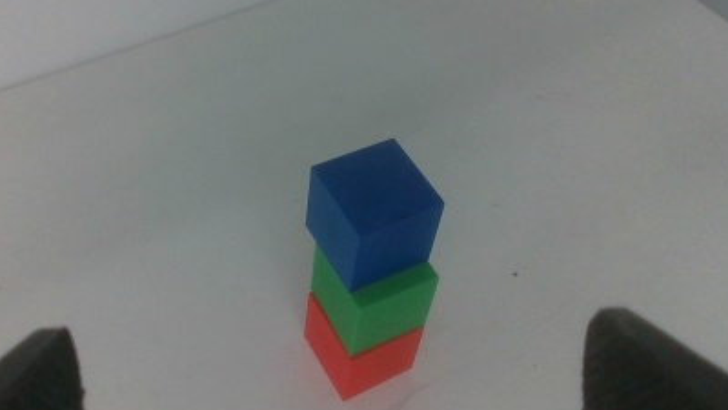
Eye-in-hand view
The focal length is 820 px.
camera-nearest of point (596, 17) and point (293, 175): point (293, 175)
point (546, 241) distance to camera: 24.0 inches
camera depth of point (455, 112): 27.4 inches
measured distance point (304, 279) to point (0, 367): 18.7 inches
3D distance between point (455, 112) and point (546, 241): 5.8 inches
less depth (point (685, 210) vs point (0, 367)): point (0, 367)
